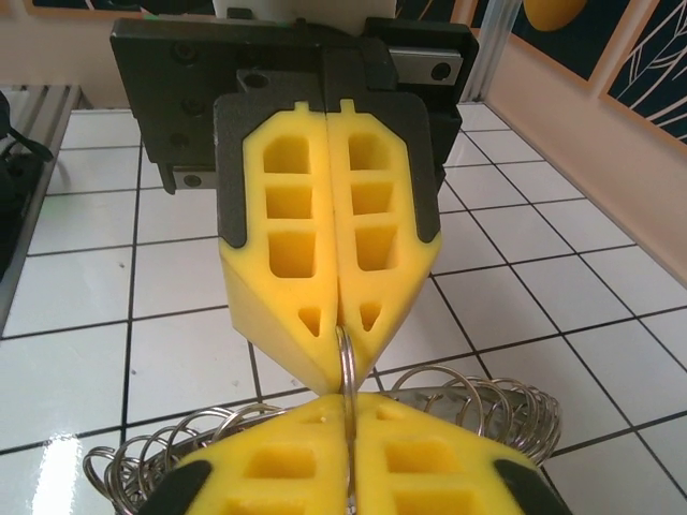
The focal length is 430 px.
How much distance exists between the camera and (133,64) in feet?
0.356

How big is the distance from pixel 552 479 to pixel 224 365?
272 millimetres

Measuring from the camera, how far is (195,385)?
1.113 feet

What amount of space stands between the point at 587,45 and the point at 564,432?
1.871ft

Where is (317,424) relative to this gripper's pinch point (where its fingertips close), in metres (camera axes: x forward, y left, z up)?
(-0.017, 0.007, 0.005)

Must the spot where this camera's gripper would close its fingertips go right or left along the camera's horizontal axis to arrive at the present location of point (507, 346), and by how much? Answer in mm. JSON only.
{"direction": "right", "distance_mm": 155}

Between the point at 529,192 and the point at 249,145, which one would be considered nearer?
the point at 249,145

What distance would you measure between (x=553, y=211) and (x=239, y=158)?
0.570 metres

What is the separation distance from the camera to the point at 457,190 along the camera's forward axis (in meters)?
0.583

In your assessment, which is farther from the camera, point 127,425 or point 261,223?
point 127,425

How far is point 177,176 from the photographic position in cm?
14.5

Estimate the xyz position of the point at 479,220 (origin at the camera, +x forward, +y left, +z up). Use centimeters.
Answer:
(54.1, -17.4, 5.3)

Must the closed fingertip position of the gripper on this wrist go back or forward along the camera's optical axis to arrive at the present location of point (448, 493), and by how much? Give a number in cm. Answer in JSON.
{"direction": "back", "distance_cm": 3.6}

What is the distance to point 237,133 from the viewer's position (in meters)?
0.098

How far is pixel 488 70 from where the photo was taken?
825mm

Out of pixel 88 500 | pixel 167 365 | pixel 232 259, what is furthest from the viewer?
pixel 167 365

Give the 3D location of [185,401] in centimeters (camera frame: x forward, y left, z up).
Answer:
(32.9, 12.3, -10.9)

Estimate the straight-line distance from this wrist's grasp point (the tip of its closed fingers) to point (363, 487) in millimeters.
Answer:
35

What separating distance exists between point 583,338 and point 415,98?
1.312 feet

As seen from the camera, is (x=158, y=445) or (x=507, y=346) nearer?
(x=158, y=445)

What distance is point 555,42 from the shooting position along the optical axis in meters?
0.678

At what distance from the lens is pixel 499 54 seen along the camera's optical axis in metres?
0.800

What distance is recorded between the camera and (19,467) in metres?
0.284

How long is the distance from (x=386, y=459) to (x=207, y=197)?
486mm

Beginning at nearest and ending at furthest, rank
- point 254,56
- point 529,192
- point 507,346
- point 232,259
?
point 232,259 → point 254,56 → point 507,346 → point 529,192

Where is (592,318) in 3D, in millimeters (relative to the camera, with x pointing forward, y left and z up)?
(443, -262, -59)

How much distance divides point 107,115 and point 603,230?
2.345ft
